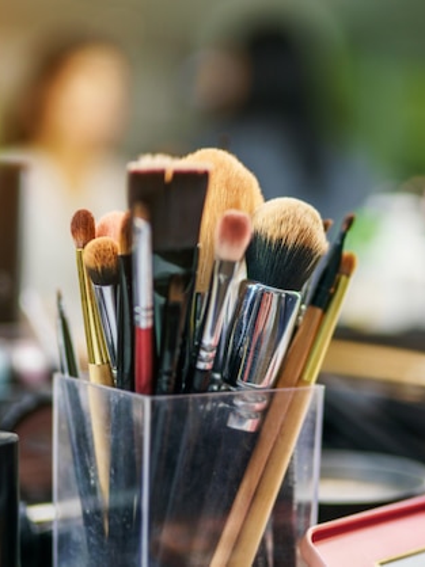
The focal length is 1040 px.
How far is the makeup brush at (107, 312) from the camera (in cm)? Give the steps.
Opposite edges: (106, 237), (115, 378)
Actual size across the view ~ 5.2 cm
Size in the image = sqrt((115 - 106)**2 + (378 - 237)**2) = 141 px
Depth = focal length * actual size / size in the image = 1040 * 5.2 / 141 = 38.4 cm
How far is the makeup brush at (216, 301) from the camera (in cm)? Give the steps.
Opposite edges: (239, 211), (191, 390)
Actual size across the view ~ 6.8 cm
Size in the image = sqrt((239 - 191)**2 + (390 - 211)**2) = 185 px
Depth = focal length * actual size / size in the image = 1040 * 6.8 / 185 = 38.2 cm
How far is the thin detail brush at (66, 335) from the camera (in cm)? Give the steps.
Opposite edges: (57, 291), (72, 377)
Actual size across the view ~ 3.7 cm
Size in the image = sqrt((72 - 57)**2 + (377 - 291)**2) = 87 px
Depth = focal length * actual size / size in the image = 1040 * 3.7 / 87 = 44.2 cm
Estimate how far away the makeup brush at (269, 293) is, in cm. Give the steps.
Opposite edges: (299, 200), (251, 388)
Actual size across the view ~ 7.4 cm
Size in the image = sqrt((299 - 251)**2 + (388 - 200)**2) = 194 px
Depth = focal length * actual size / size in the image = 1040 * 7.4 / 194 = 39.7 cm
